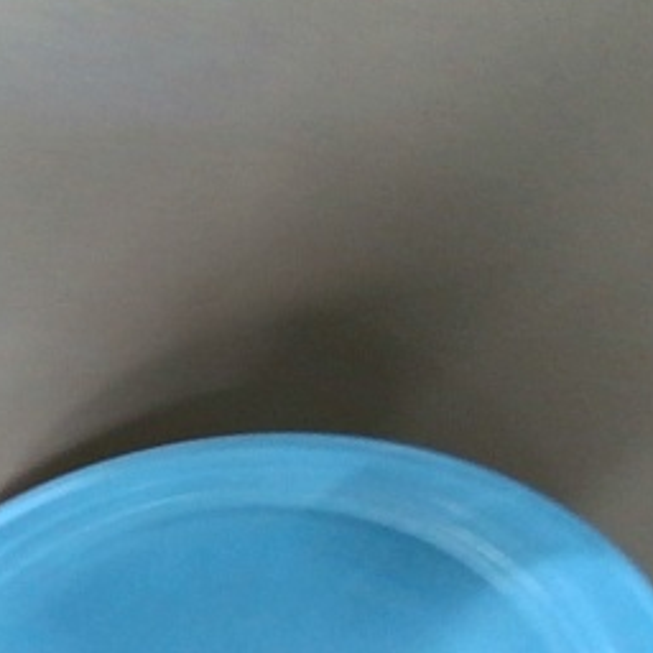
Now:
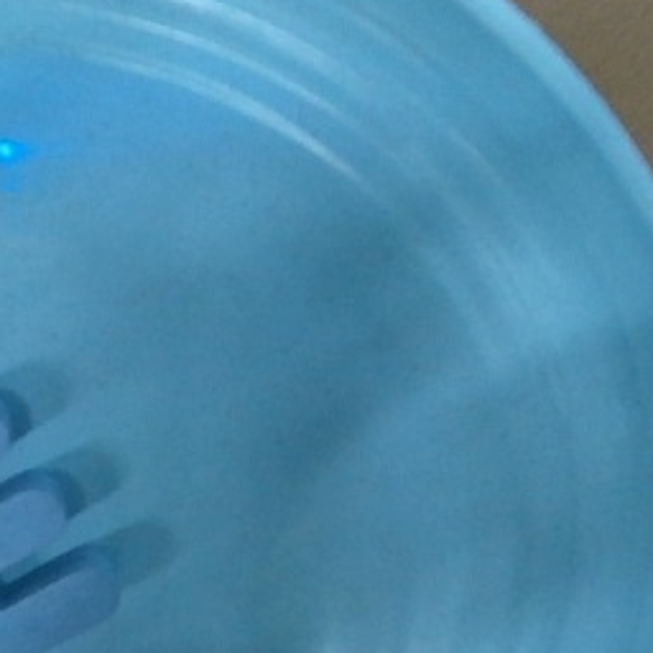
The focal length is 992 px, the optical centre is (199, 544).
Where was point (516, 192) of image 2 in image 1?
[517, 537]
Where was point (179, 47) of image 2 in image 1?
[299, 494]
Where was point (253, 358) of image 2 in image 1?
[372, 637]
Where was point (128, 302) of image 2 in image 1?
[289, 621]
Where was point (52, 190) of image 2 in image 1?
[235, 572]
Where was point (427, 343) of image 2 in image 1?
[482, 611]
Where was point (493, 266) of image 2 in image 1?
[514, 568]
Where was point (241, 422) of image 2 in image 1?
out of view
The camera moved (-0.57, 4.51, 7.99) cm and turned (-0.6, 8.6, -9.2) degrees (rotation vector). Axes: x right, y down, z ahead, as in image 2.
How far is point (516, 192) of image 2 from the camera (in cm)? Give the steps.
In image 1: (517, 537)
Lens distortion: small
With the camera's turn undone = (517, 537) rotated by (0.6, -8.6, 9.2) degrees = (358, 565)
Shift in y = 565 - 192 = 373 px
Pixels from centre = 565 - 544 = 21 px
Depth = (focal length * move down - pixels from centre * move ahead) / shift = (992 * 4.51 - 21 * 7.99) / 373 = (4473.92 - 167.79) / 373 = 4306.13 / 373 = 11.5 cm
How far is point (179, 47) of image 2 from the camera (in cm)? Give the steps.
In image 1: (299, 494)
Lens distortion: small
With the camera's turn undone = (299, 494) rotated by (0.6, -8.6, 9.2) degrees = (158, 489)
Shift in y = 489 - 47 = 442 px
Pixels from centre = 489 - 544 = -55 px
Depth = (focal length * move down - pixels from centre * move ahead) / shift = (992 * 4.51 - (-55) * 7.99) / 442 = (4473.92 - (-439.45)) / 442 = 4913.37 / 442 = 11.1 cm
